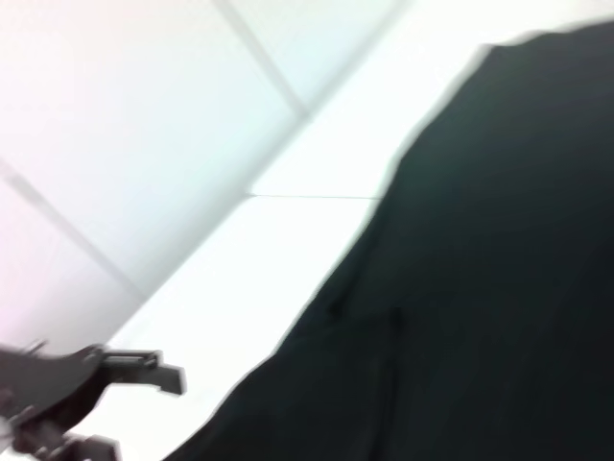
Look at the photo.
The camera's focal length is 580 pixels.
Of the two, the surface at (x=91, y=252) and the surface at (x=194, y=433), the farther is the surface at (x=91, y=252).
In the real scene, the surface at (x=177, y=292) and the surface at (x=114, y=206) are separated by 0.157 meters, point to point.
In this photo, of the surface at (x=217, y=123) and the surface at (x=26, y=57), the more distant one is the surface at (x=217, y=123).
